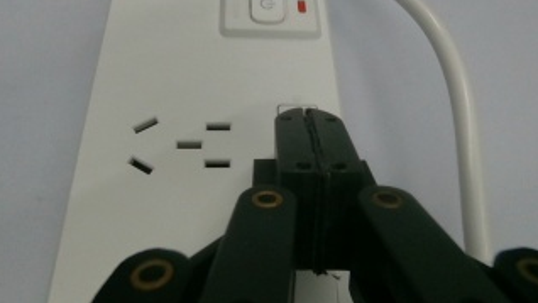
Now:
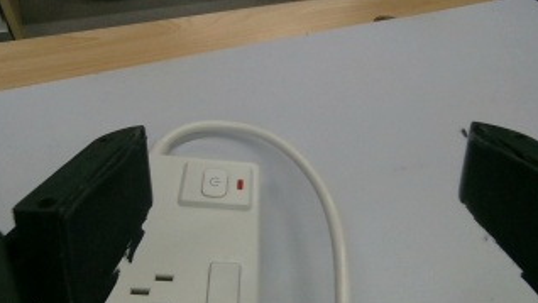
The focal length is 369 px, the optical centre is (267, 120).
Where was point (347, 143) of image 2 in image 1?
out of view
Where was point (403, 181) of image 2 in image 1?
[503, 5]
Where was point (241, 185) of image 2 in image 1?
[303, 7]
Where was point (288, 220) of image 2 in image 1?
[360, 58]
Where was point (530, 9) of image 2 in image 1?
out of view
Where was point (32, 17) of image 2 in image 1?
out of view
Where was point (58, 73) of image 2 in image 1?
out of view
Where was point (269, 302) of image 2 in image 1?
hidden
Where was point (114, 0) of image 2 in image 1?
out of view
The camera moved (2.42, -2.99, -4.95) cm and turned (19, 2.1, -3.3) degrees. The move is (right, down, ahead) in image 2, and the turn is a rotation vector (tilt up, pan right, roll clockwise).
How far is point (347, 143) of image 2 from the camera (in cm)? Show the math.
Match in image 1: out of view, so can't triangulate
Depth ≈ 27.4 cm
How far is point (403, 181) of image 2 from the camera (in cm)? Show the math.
Match in image 1: (503, 5)
Lens distortion: small
Without the rotation = (503, 5) rotated by (-19, -2.1, 3.3) degrees = (478, 144)
Disparity in x = 478 - 403 = 75 px
Pixels from centre = 478 - 267 = 211 px
Depth = (focal length * move right - pixels from centre * move ahead) / disparity = (369 * 2.42 - 211 * (-4.95)) / 75 = (892.98 - (-1044.45)) / 75 = 1937.43 / 75 = 25.8 cm
